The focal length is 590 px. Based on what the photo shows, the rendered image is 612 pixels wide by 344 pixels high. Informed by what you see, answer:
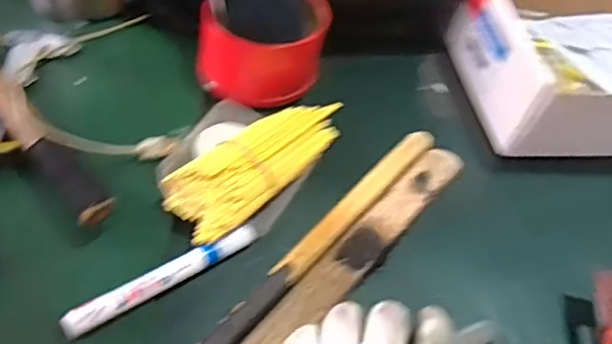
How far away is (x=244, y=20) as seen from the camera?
0.503 m

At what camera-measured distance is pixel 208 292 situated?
0.422 m

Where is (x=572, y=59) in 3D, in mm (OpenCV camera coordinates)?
(234, -104, 608)

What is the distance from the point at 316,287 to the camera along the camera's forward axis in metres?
0.402

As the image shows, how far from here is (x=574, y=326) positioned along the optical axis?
0.452 m

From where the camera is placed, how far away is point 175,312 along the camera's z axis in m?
0.399

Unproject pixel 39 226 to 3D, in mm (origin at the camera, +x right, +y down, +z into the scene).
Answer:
(-198, 42, 409)

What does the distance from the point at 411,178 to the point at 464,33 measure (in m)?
0.177

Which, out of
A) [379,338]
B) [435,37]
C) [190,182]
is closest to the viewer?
[379,338]

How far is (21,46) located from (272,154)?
0.267m

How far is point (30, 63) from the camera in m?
0.501

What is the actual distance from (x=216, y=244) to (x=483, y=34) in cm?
30.1

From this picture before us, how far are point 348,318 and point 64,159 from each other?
233 mm

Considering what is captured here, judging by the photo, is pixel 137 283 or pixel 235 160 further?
pixel 235 160

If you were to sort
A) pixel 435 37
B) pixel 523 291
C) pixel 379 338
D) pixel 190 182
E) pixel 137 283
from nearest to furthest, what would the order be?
pixel 379 338
pixel 137 283
pixel 190 182
pixel 523 291
pixel 435 37

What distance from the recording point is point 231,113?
1.643 ft

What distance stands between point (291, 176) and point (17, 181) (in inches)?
8.39

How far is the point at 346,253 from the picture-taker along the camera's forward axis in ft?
1.381

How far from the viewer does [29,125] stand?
422 millimetres

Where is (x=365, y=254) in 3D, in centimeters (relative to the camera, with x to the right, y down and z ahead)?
(3.6, 5.6, 42.4)

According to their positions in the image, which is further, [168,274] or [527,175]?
[527,175]

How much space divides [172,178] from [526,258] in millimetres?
263

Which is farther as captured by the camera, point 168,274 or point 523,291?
point 523,291
